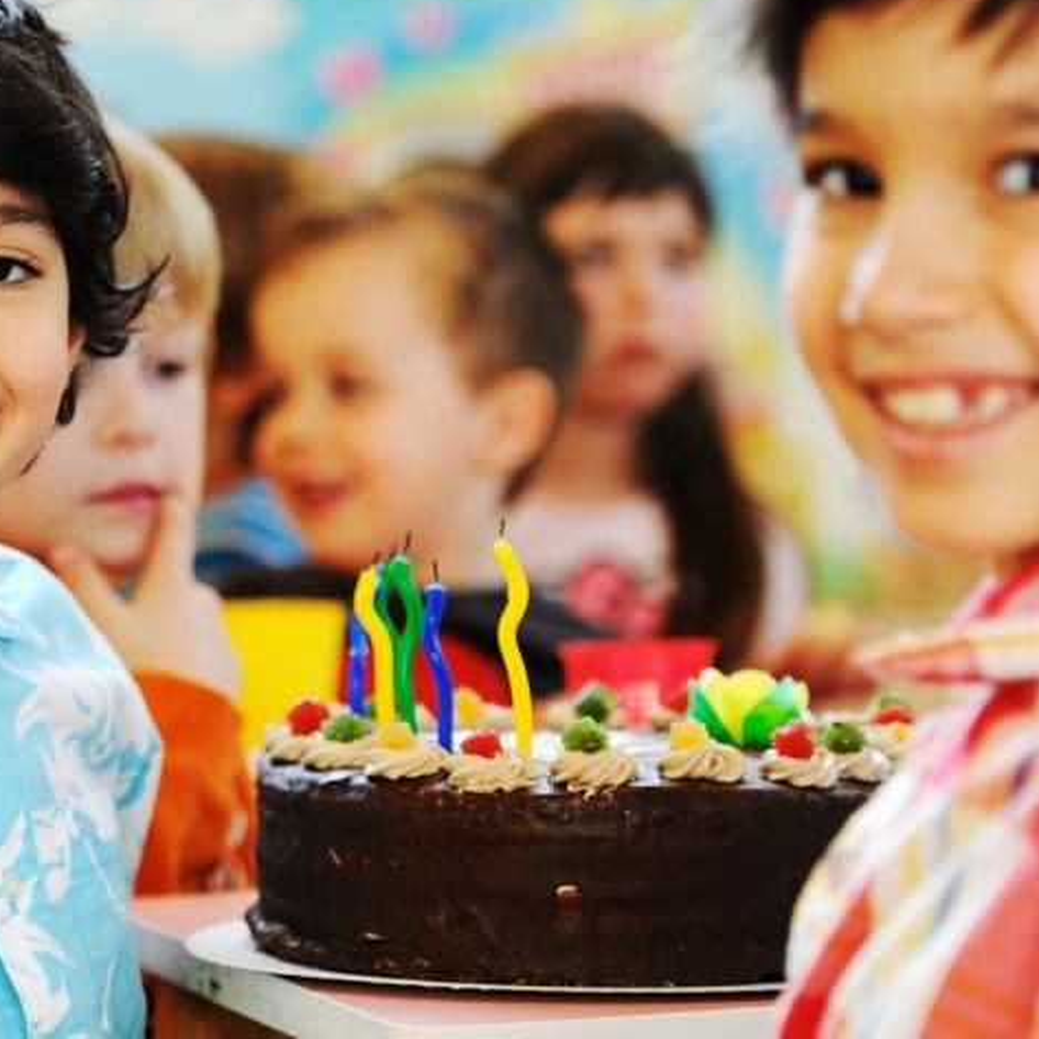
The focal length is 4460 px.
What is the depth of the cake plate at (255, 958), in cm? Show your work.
Endpoints: (204, 928), (757, 991)
True size ≈ 16.3 cm
Size in the image = sqrt((757 - 204)^2 + (991 - 928)^2) = 557 px
Depth = focal length * true size / size in the image = 4460 * 16.3 / 557 = 130.5 cm
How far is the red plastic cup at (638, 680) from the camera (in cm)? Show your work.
Endpoints: (560, 660), (715, 658)
True size ≈ 5.2 cm
Size in the image = sqrt((715 - 560)^2 + (660 - 658)^2) = 155 px
Depth = focal length * true size / size in the image = 4460 * 5.2 / 155 = 149.6 cm
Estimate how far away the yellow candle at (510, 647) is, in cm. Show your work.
Endpoints: (509, 542), (523, 756)
True size ≈ 6.3 cm
Size in the image = sqrt((523 - 509)^2 + (756 - 542)^2) = 214 px
Depth = focal length * true size / size in the image = 4460 * 6.3 / 214 = 131.3 cm
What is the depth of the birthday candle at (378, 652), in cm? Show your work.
Endpoints: (362, 570), (390, 724)
True size ≈ 4.7 cm
Size in the image = sqrt((390 - 362)^2 + (724 - 570)^2) = 157 px
Depth = focal length * true size / size in the image = 4460 * 4.7 / 157 = 133.5 cm
